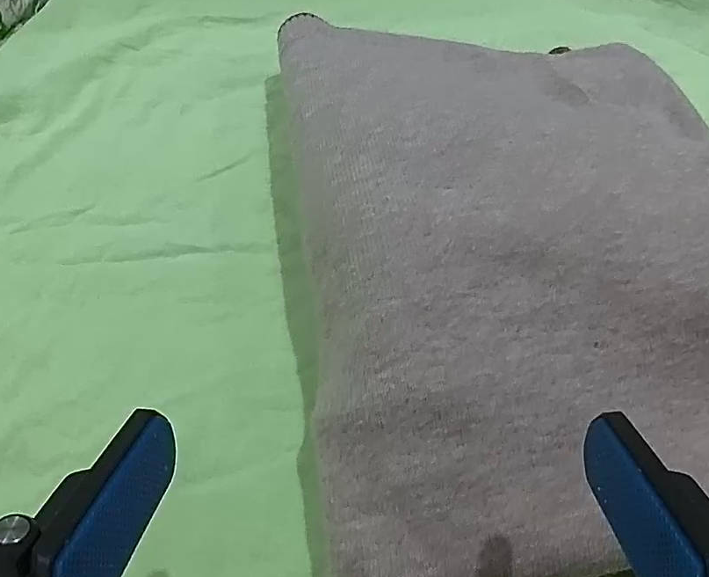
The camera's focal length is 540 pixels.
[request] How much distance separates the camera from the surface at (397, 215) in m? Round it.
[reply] 0.21
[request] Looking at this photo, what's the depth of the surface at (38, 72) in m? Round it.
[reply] 0.36
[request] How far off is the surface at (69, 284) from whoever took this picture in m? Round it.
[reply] 0.27
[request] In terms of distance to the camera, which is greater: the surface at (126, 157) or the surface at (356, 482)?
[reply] surface at (126, 157)
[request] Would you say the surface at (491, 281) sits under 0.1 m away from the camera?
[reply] nope
